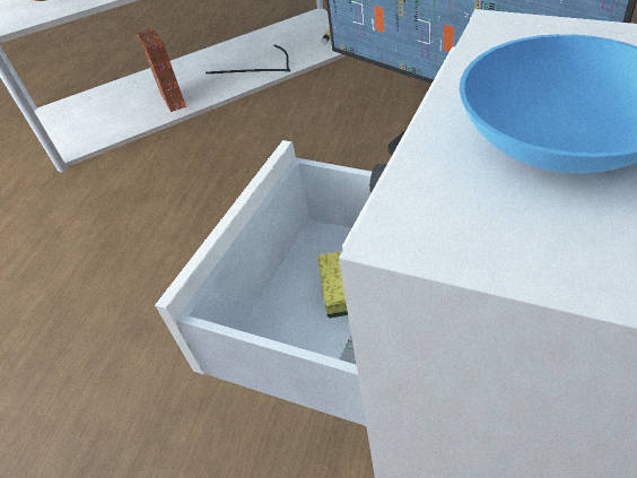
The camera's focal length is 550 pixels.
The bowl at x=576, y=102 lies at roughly 34.4 centimetres from the camera.
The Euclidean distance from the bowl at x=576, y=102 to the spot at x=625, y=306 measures 16.1 centimetres.
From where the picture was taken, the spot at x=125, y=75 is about 160.6 centimetres away.
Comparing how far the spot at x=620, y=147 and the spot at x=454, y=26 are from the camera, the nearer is the spot at x=620, y=147.
